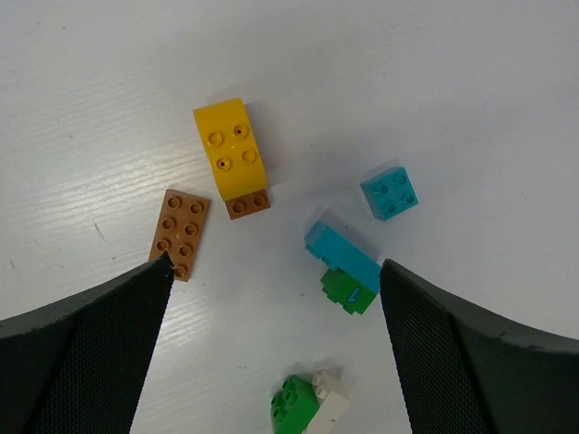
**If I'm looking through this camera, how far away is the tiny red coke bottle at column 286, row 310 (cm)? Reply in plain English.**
I don't see a tiny red coke bottle.

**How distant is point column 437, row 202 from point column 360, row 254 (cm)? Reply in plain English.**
Approximately 9.0 centimetres.

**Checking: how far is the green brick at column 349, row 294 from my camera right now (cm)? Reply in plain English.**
Its depth is about 26.7 centimetres.

